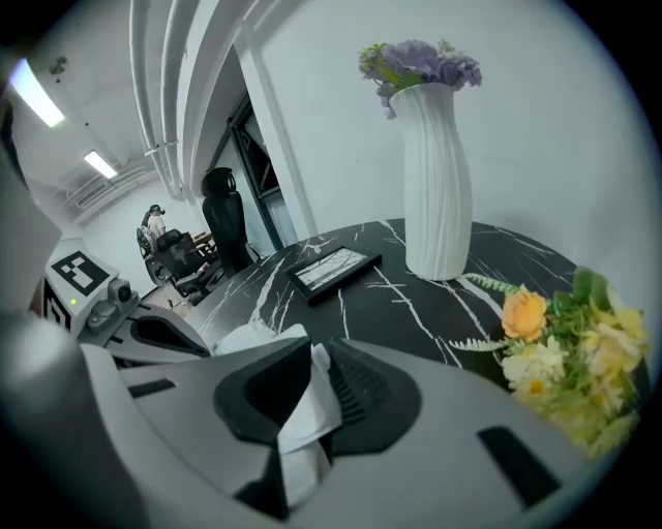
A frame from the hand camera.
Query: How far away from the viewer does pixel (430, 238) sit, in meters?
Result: Somewhere near 0.171 meters.
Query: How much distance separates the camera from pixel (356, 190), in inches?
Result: 20.0 inches or so.
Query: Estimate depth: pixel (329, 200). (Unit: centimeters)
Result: 61.4 centimeters, roughly.
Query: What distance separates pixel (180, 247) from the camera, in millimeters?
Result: I'd estimate 1518 millimeters.
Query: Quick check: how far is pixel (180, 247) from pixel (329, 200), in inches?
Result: They're about 79.7 inches apart.
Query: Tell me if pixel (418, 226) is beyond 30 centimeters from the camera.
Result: nope
